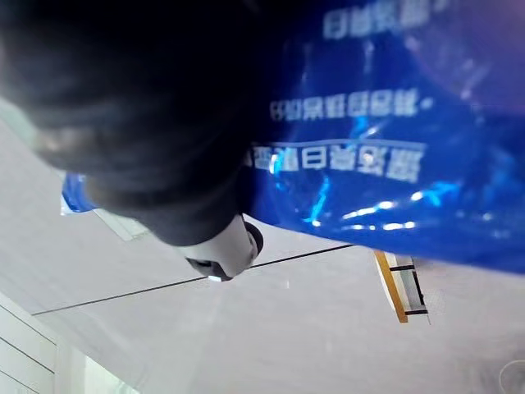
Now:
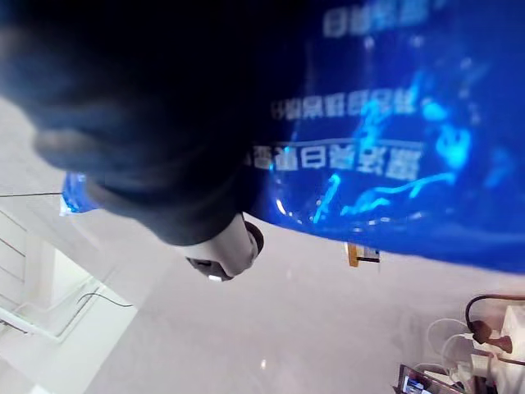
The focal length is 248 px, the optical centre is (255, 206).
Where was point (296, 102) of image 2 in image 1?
moved
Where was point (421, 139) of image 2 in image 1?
on the gripper
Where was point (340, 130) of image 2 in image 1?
on the gripper
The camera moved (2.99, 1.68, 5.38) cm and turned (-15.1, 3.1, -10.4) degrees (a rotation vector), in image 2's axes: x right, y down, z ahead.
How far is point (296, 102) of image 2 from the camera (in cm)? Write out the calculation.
In image 1: it moved, so can't triangulate
Depth by eye ≈ 8.4 cm
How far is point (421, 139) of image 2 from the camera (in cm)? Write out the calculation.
In image 1: it moves with the camera, so can't triangulate
Depth by eye ≈ 7.5 cm
